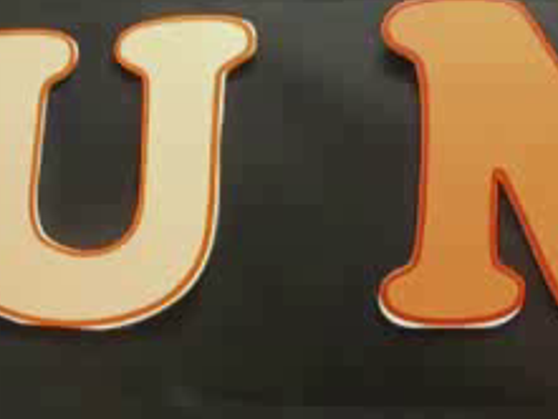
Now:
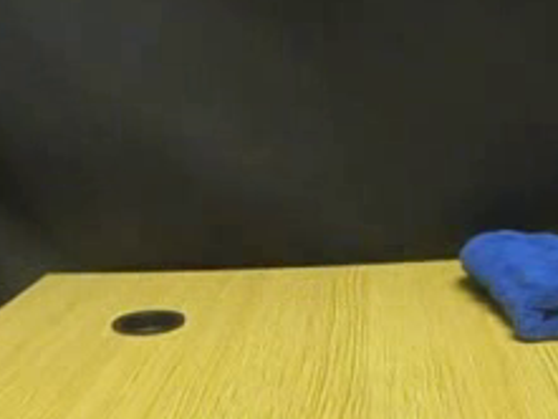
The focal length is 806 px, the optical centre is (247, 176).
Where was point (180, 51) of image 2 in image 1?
out of view
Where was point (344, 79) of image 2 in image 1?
out of view
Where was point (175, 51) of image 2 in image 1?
out of view
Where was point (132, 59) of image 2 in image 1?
out of view
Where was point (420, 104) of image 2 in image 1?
out of view
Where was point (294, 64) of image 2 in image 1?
out of view
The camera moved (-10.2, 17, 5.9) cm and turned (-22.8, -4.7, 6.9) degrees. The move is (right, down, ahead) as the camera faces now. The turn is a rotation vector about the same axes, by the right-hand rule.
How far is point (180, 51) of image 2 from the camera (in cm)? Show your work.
Same point in image 1: out of view, so can't triangulate
Depth ≈ 70.0 cm
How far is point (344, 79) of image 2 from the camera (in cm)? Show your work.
Same point in image 1: out of view, so can't triangulate
Depth ≈ 68.8 cm
